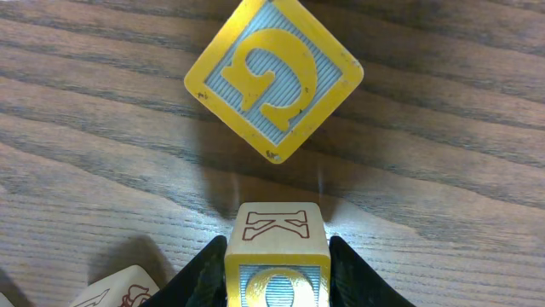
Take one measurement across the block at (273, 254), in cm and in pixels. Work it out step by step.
Real span: about 2.8 cm
Edges: (226, 254), (329, 254)
Span in pixels = 329 - 226 = 103 px
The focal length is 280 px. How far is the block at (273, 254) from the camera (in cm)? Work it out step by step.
Depth = focal length * real span / span in pixels = 280 * 2.8 / 103 = 7.6 cm
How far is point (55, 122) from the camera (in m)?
0.10
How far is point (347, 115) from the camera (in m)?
0.09
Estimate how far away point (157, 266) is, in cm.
11.5
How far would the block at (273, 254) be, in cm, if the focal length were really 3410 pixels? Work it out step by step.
Depth = focal length * real span / span in pixels = 3410 * 2.8 / 103 = 92.7 cm
